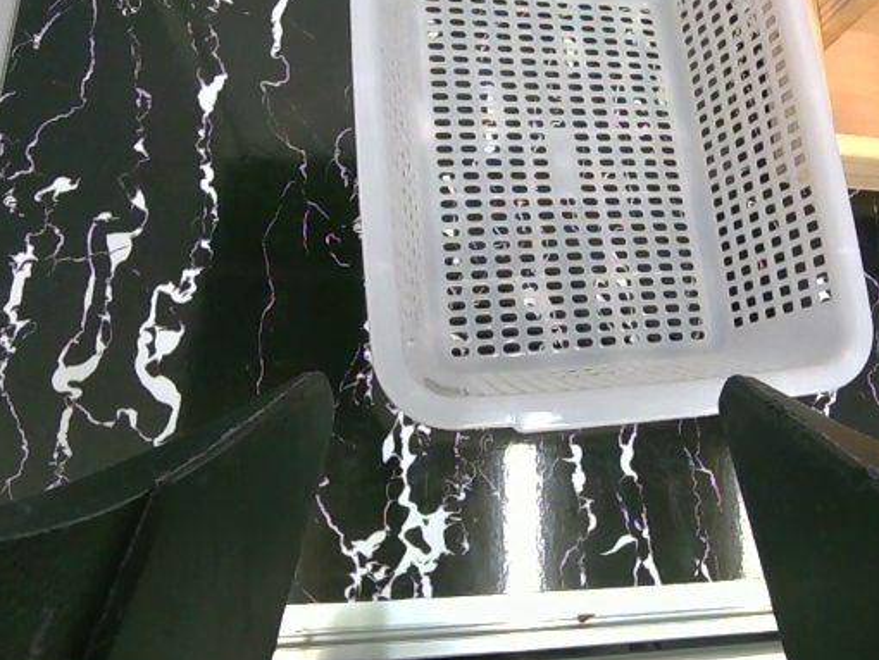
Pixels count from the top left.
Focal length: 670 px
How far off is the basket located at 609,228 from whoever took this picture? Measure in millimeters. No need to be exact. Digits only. 456
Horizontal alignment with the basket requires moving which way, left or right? right
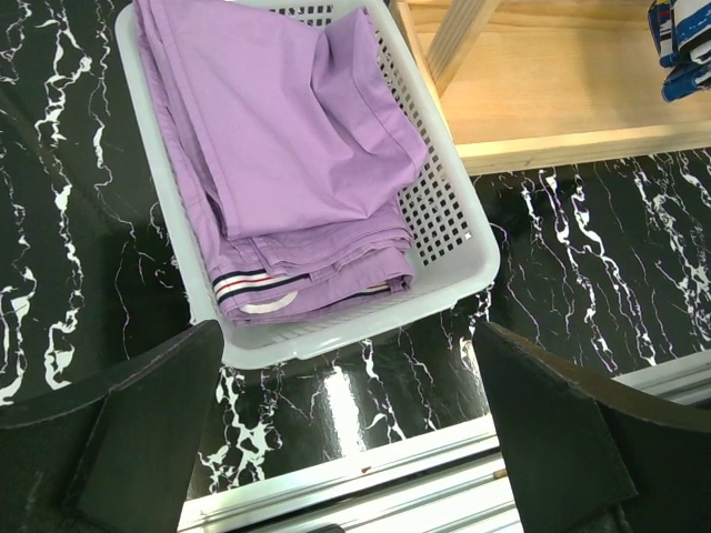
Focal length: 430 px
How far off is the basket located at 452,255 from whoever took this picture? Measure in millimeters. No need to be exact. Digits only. 421
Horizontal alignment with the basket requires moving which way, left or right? right
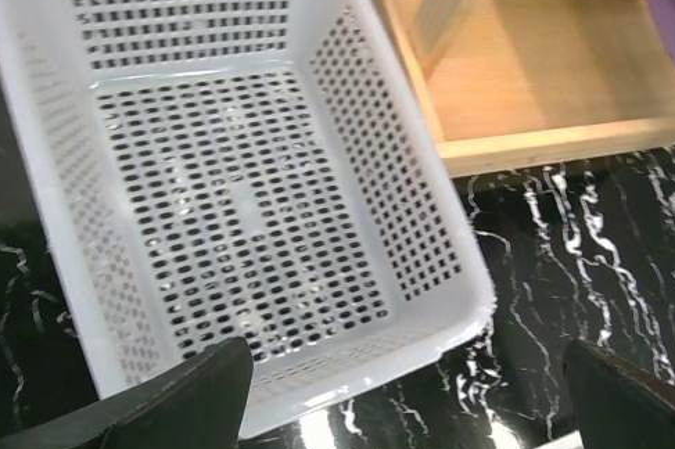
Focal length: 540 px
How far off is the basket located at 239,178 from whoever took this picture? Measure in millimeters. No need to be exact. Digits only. 469
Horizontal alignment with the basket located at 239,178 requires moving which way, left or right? left
